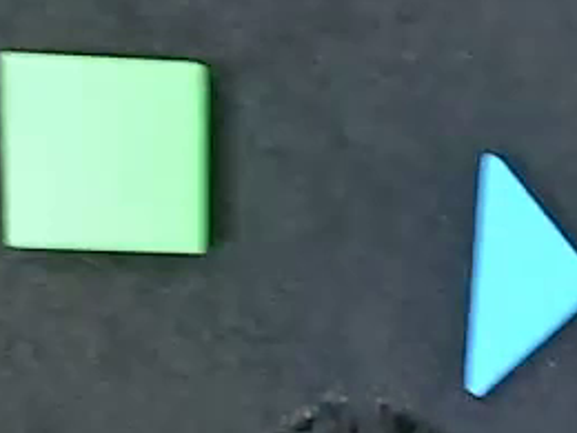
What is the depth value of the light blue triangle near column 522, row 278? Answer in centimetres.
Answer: roughly 19.9 centimetres
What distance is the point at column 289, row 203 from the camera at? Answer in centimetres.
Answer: roughly 20.6 centimetres
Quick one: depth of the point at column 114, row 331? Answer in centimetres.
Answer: roughly 20.7 centimetres
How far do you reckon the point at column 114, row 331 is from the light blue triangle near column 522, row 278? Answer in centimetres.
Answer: roughly 8.3 centimetres
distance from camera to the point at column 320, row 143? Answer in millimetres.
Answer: roughly 205 millimetres
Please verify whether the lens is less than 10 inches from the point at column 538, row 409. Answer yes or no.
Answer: yes
